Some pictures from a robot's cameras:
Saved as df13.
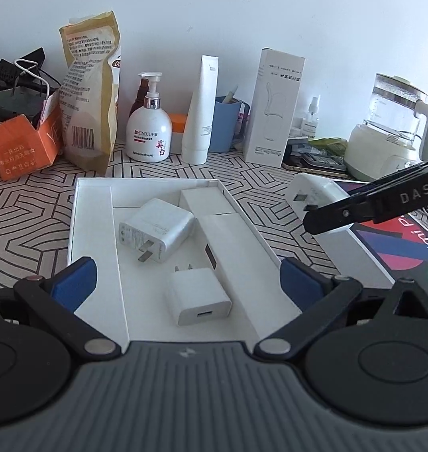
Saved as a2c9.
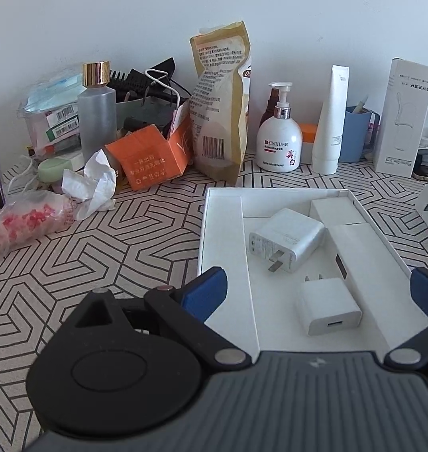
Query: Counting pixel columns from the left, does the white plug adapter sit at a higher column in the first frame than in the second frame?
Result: No.
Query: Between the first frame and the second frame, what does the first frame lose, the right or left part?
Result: Left.
